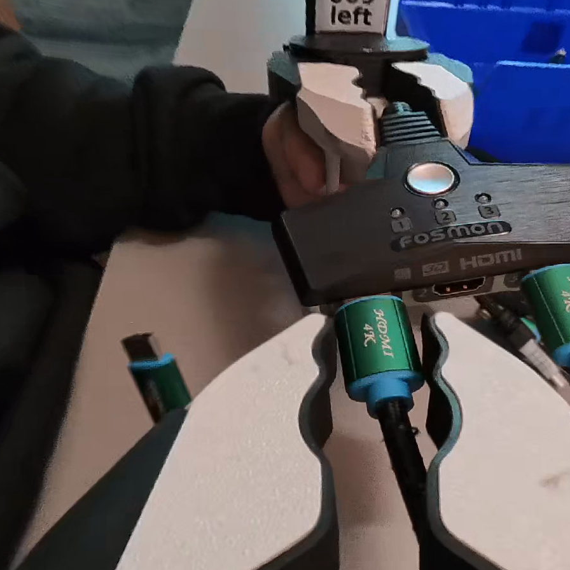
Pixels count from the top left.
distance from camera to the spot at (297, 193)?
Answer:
The spot at (297, 193) sits about 29.7cm away.
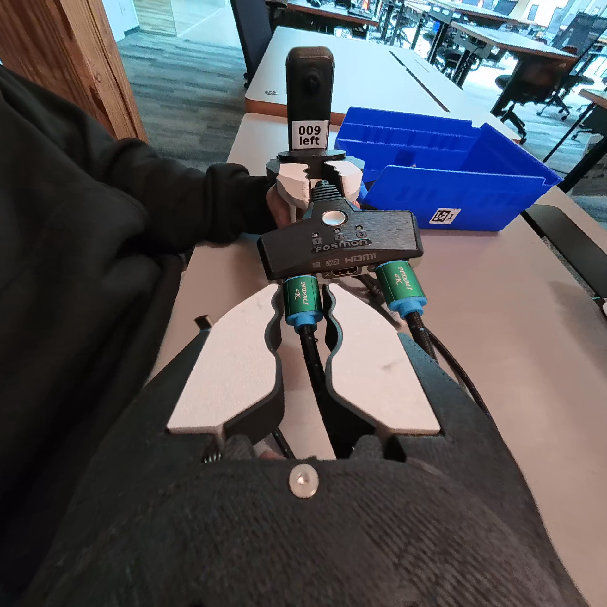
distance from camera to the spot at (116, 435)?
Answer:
The spot at (116, 435) sits about 6.1cm away.
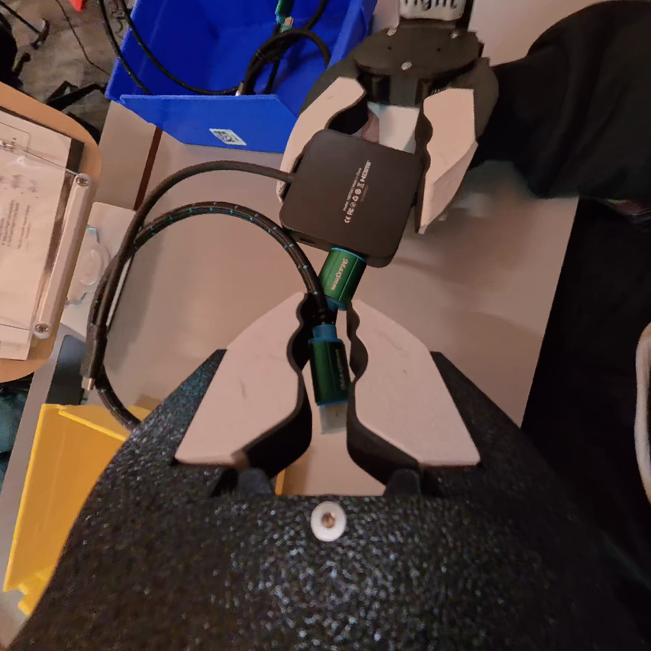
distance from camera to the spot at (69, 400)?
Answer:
The spot at (69, 400) sits about 50.1cm away.
